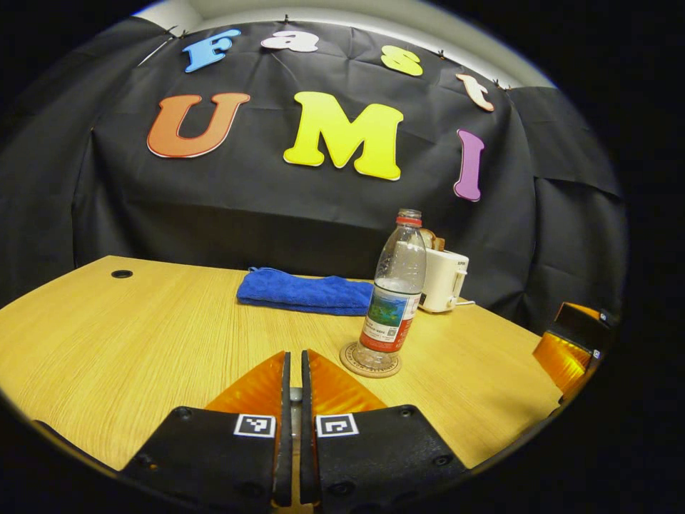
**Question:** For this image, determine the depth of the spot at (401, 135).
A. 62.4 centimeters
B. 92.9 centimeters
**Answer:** A

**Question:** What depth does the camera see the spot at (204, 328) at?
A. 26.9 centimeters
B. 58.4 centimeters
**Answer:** A

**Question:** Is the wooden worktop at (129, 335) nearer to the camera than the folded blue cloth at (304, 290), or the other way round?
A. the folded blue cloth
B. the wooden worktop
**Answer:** B

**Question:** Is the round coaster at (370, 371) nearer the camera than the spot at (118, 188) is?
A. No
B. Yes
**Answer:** B

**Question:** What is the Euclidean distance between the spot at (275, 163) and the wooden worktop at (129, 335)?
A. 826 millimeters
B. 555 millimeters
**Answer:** B

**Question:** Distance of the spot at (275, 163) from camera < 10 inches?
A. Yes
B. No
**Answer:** B

